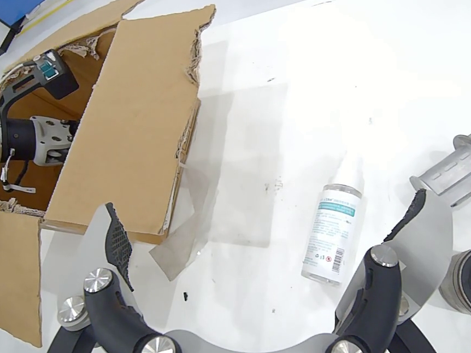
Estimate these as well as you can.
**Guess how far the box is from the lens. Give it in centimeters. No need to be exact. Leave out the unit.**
24

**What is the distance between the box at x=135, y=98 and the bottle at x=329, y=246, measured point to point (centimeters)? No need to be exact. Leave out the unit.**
23

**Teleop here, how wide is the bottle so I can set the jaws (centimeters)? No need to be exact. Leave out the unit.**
4

